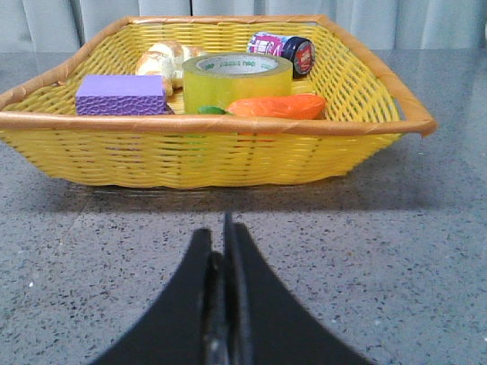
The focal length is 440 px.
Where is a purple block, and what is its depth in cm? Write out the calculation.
Pixel: (121, 94)
Edges: (76, 95), (165, 95)
Span in pixels = 165 − 76 = 89 px
Real span ≈ 6.0 cm
Depth = focal length × real span ÷ span in pixels = 440 × 6.0 ÷ 89 = 29.7 cm
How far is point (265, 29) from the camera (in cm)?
60.8
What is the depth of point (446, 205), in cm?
30.2
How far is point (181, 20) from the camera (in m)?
0.610
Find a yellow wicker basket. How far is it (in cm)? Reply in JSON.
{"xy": [198, 150], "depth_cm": 27.9}
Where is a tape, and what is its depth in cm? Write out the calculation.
Pixel: (236, 83)
Edges: (183, 86), (292, 70)
Span in pixels = √((292 − 183)² + (86 − 70)²) = 110 px
Real span ≈ 10.5 cm
Depth = focal length × real span ÷ span in pixels = 440 × 10.5 ÷ 110 = 42.0 cm
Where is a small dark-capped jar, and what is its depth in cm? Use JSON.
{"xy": [283, 47], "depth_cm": 53.5}
